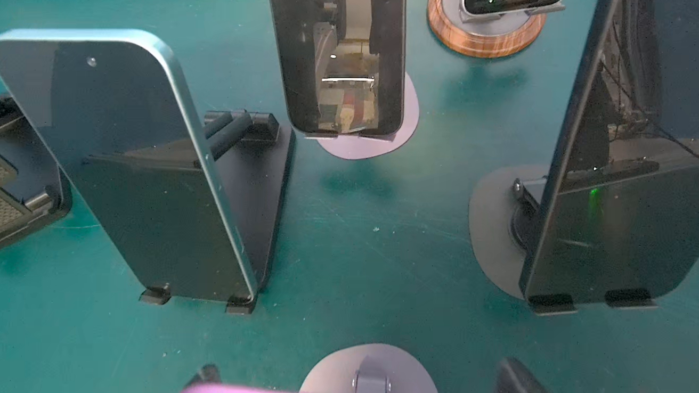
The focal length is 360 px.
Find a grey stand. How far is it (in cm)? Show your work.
Position in the image: (369, 374)
Endpoints: (313, 366), (432, 379)
Apparent span = √((432 − 313)² + (379 − 366)²) = 120 px
Actual span ≈ 6.7 cm
Depth = focal length × actual span ÷ apparent span = 360 × 6.7 ÷ 120 = 20.1 cm
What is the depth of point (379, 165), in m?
0.254
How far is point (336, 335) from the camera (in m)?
0.214
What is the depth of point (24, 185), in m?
0.267
